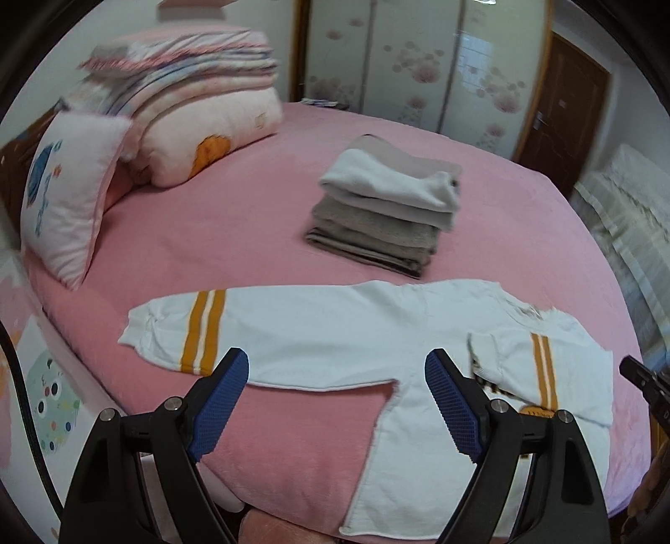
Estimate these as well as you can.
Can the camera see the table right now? No.
Does this frame include the small white sweatshirt? Yes.
How far does the pink bed at (235,226) sit from point (192,286)? 0.167 meters.
Looking at this photo, what's the depth of point (159,263)? 0.399 meters.
How big is the depth gap between point (520,140) and point (181,145)? 0.965 meters.
